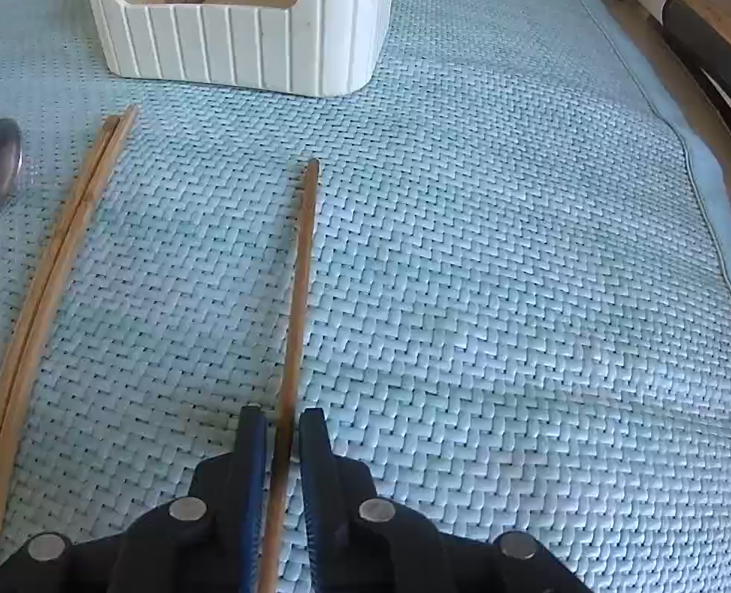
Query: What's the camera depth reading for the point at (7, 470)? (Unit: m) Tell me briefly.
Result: The point at (7, 470) lies at roughly 0.099 m from the camera.
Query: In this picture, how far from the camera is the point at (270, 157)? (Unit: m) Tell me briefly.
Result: The point at (270, 157) appears at a camera distance of 0.187 m.
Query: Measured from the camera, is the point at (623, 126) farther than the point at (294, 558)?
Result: yes
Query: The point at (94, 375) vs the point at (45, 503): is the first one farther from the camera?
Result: yes
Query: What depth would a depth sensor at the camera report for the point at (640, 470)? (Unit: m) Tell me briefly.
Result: From the viewpoint of this photo, the point at (640, 470) is 0.133 m away.
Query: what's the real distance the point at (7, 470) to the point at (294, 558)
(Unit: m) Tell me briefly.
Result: The real-world distance between the point at (7, 470) and the point at (294, 558) is approximately 0.090 m.
